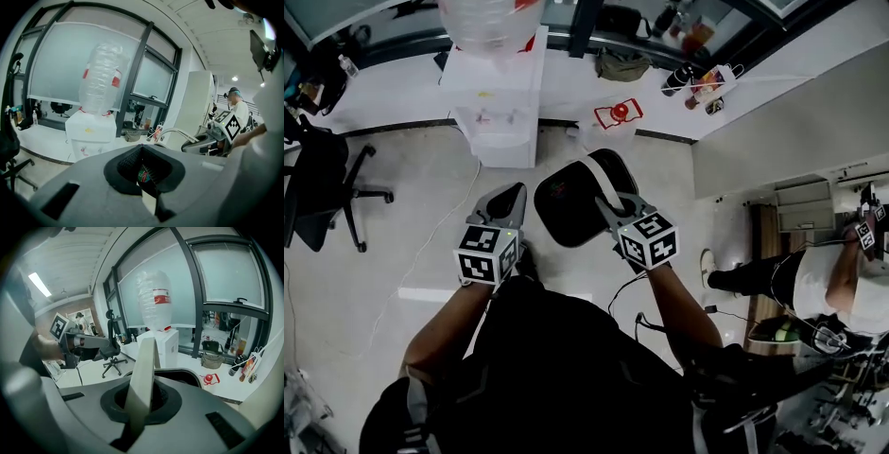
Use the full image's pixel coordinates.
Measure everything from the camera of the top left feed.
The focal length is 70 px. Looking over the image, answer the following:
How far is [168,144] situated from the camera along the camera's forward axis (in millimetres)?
1248

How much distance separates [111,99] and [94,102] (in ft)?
0.365

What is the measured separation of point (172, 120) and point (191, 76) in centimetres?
93.1

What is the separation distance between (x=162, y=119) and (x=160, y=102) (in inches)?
16.46

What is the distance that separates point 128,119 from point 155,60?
4.095 ft

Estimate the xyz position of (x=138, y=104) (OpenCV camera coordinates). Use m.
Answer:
(-0.066, -0.158, 1.281)

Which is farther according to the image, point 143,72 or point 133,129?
point 133,129

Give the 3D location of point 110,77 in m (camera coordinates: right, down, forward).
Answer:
(-0.175, -0.197, 0.323)

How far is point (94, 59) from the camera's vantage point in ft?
0.822

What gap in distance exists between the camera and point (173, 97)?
1322 millimetres

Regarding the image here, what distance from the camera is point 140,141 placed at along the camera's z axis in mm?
1088

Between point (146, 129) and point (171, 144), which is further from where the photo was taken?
point (146, 129)

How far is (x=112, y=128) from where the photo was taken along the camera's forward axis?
377 mm

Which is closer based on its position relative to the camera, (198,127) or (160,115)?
(198,127)

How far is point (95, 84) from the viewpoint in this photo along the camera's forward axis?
0.958 feet

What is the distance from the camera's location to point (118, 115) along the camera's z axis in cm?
95.0

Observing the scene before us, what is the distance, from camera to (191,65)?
1.042 meters
